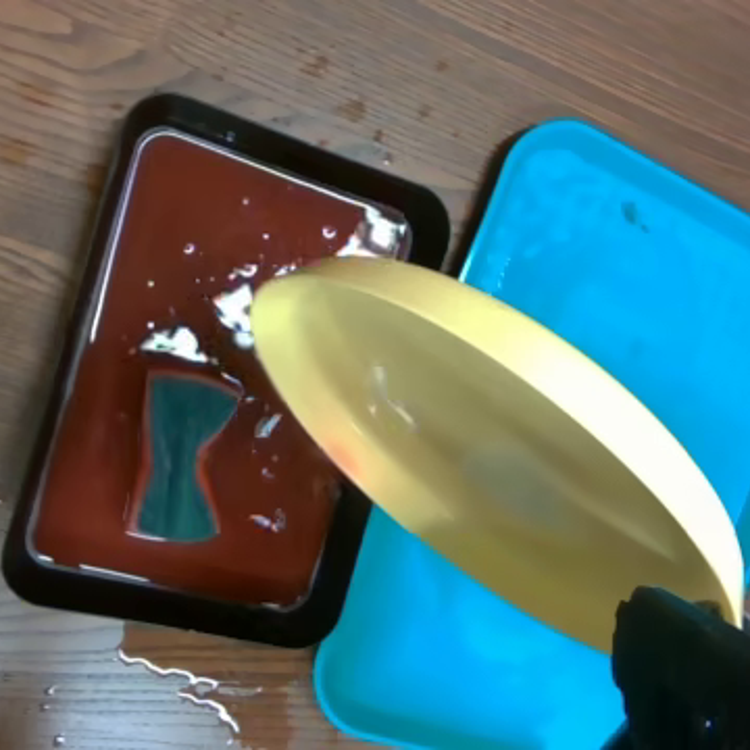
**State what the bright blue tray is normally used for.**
Holding or carrying items

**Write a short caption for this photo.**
Yellow dish held over two trays

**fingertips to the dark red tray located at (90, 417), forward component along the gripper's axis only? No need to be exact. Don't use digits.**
Twenty-six centimetres

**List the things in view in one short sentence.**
A shallow yellow dish, a black-rimmed tray with a dark red inside, a green bow-tie-shaped item, a blue tray and part of a black gripper are on or above a wet wooden surface.

